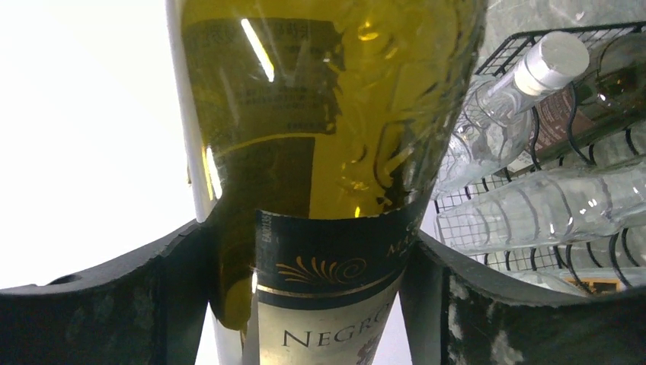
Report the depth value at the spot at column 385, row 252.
Close to 9 cm.
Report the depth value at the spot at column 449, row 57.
Close to 7 cm.
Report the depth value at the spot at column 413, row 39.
Close to 7 cm.
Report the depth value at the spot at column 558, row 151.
Close to 32 cm.
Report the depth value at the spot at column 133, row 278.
Close to 8 cm.
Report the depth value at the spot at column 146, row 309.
Close to 8 cm.
